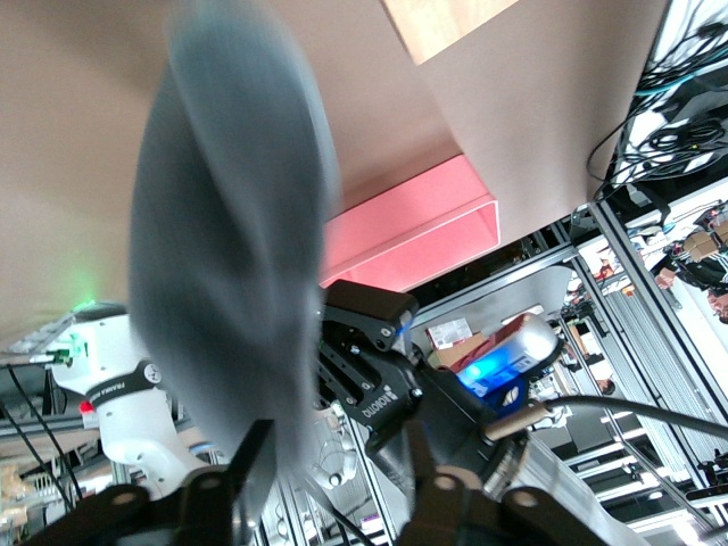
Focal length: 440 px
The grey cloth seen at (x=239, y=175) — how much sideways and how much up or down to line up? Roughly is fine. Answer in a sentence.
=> Jog 48 millimeters to the left and 105 millimeters up.
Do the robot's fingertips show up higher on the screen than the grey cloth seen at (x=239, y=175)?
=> No.
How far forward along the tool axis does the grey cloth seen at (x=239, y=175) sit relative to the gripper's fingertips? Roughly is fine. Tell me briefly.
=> The grey cloth seen at (x=239, y=175): 45 millimeters.
